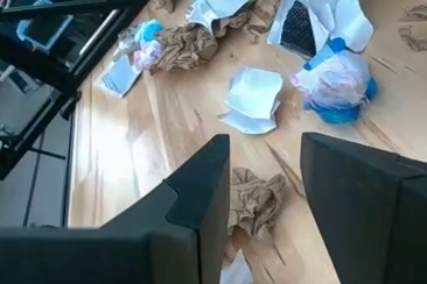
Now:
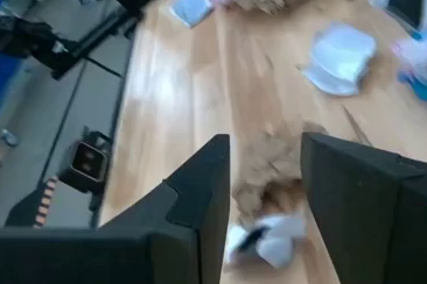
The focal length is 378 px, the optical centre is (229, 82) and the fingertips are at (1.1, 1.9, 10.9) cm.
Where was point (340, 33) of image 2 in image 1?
[249, 75]
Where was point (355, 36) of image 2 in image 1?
[263, 75]
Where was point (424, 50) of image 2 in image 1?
[314, 77]
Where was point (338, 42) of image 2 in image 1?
[250, 84]
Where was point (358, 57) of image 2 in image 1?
[271, 94]
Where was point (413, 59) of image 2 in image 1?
[309, 88]
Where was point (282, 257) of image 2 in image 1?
out of view
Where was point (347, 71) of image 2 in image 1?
[262, 109]
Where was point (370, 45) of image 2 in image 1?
[279, 81]
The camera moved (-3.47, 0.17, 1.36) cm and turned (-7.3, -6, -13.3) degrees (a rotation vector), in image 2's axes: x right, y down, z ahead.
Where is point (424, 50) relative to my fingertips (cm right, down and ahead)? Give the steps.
In image 1: (314, 77)
Lens distortion: small
Corrected for the turn = (314, 77) rotated by (7.3, 6, 13.3) degrees = (362, 53)
Parallax in x = 362 - 424 = -62 px
Pixels from centre = 362 - 229 = 133 px
Depth = (focal length * move right - pixels from centre * move ahead) / parallax = (378 * (-3.47) - 133 * 1.36) / (-62) = (-1311.66 - 180.88) / (-62) = -1492.54 / (-62) = 24.1 cm
Right of the camera = (x - centre x) * depth / focal length = (424 - 229) * 24.1 / 378 = 12.4 cm
Down from the camera = (y - centre y) * depth / focal length = (50 - 82) * 24.1 / 378 = -2.0 cm
Offset = (right, down, depth) - fingertips = (12.4, -2.0, 24.1) - (1.1, 1.9, 10.9) = (11.3, -3.9, 13.2) cm
Is that point where the fingertips would close? no
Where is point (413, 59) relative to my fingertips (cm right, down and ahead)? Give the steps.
In image 1: (309, 88)
Lens distortion: small
Corrected for the turn = (309, 88) rotated by (7.3, 6, 13.3) degrees = (353, 63)
Parallax in x = 353 - 413 = -60 px
Pixels from centre = 353 - 229 = 124 px
Depth = (focal length * move right - pixels from centre * move ahead) / parallax = (378 * (-3.47) - 124 * 1.36) / (-60) = (-1311.66 - 168.64) / (-60) = -1480.3 / (-60) = 24.7 cm
Right of the camera = (x - centre x) * depth / focal length = (413 - 229) * 24.7 / 378 = 12.0 cm
Down from the camera = (y - centre y) * depth / focal length = (59 - 82) * 24.7 / 378 = -1.5 cm
Offset = (right, down, depth) - fingertips = (12.0, -1.5, 24.7) - (1.1, 1.9, 10.9) = (10.9, -3.4, 13.8) cm
Is that point where the fingertips would close? no
